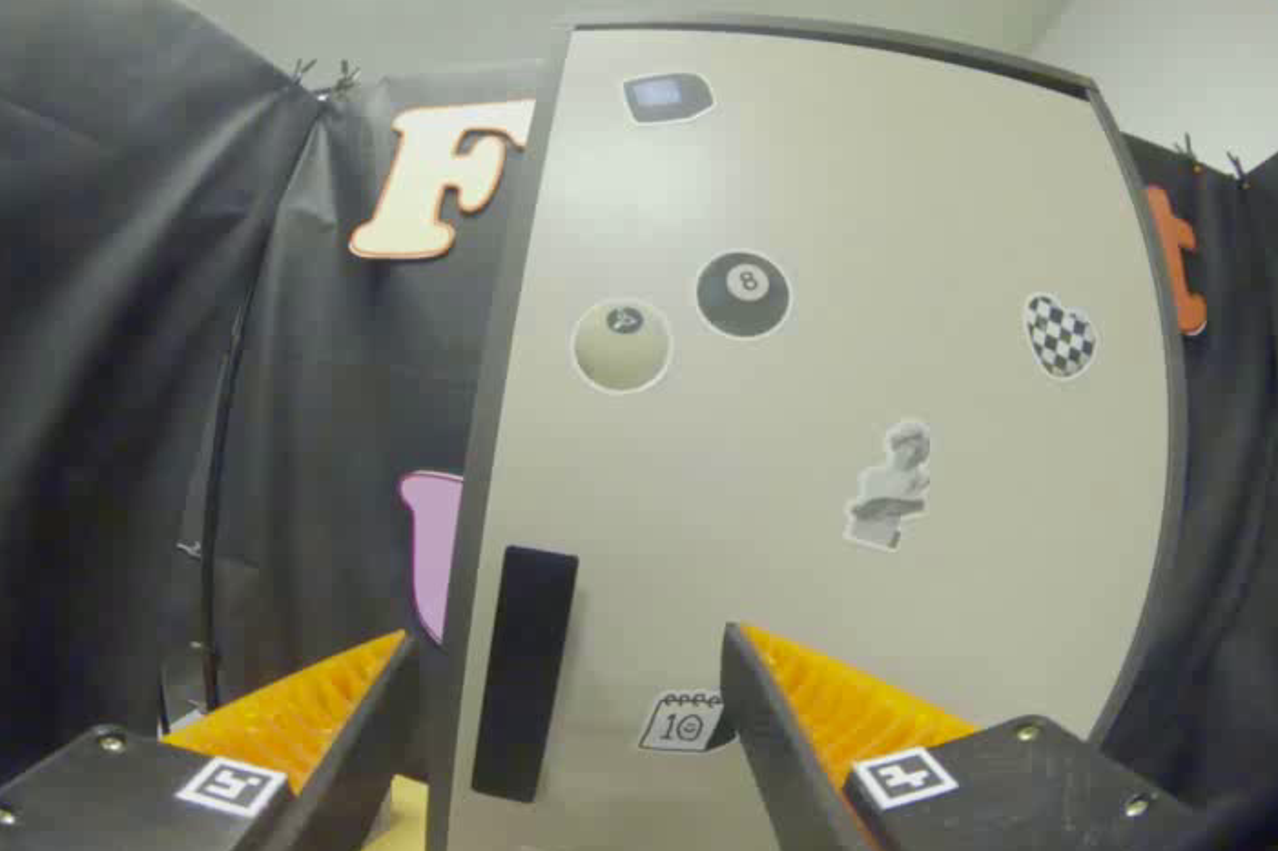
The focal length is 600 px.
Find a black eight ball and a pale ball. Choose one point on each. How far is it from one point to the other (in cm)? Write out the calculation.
Black eight ball: pixel (742, 294), depth ≈ 24.7 cm
Pale ball: pixel (620, 345), depth ≈ 25.4 cm
Offset across the image ≈ 5.8 cm
Depth offset = 25.4 − 24.7 = 0.7 cm
Straight-line distance = √(offset across the image² + depth offset²) = √(5.8² + 0.7²) = 5.8 cm
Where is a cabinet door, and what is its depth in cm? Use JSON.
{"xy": [821, 489], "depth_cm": 22.6}
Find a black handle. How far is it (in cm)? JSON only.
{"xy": [524, 673], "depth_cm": 22.9}
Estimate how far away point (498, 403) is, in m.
0.261
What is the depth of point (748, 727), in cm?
11.6
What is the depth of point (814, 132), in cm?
25.2
